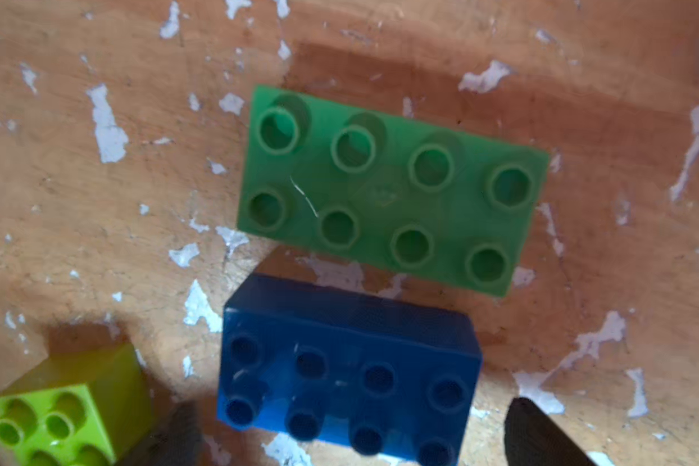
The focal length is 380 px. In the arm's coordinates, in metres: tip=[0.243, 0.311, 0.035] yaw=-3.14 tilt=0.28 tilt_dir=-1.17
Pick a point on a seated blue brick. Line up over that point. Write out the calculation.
Seated blue brick: at (341, 366)
Spot straight below the gripper: (358, 422)
Offset right in the image ≈ -0.004 m
Offset up in the image ≈ 0.015 m
Image right, in the arm's axes = (cos(yaw), sin(yaw)) = (cos(-3.14), sin(-3.14)) = (-1.000, -0.002)
Image up, in the arm's axes = (-sin(yaw), cos(yaw)) = (0.002, -1.000)
Move = offset right × image right + offset up × image up = -0.004 × (-1.000, -0.002) + 0.015 × (0.002, -1.000) = (0.004, -0.015) m
New position = tip + move = (0.243, 0.311) + (0.004, -0.015) = (0.247, 0.296) m
Length of the move = √(0.004² + (-0.015)²) = 0.016 m
Already lined up (within 0.02 m)? 0.016 < 0.02, so yes
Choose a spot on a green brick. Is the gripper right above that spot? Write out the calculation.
Green brick: at (386, 191)
Spot straight below the gripper: (358, 422)
Offset right in the image ≈ 0.006 m
Offset up in the image ≈ 0.055 m
Image right, in the arm's axes = (cos(yaw), sin(yaw)) = (cos(-3.14), sin(-3.14)) = (-1.000, -0.002)
Image up, in the arm's axes = (-sin(yaw), cos(yaw)) = (0.002, -1.000)
Move = offset right × image right + offset up × image up = 0.006 × (-1.000, -0.002) + 0.055 × (0.002, -1.000) = (-0.006, -0.055) m
New position = tip + move = (0.243, 0.311) + (-0.006, -0.055) = (0.237, 0.256) m
Length of the move = √((-0.006)² + (-0.055)²) = 0.055 m
Lined up (within 0.02 m)? 0.055 ≥ 0.02, so no
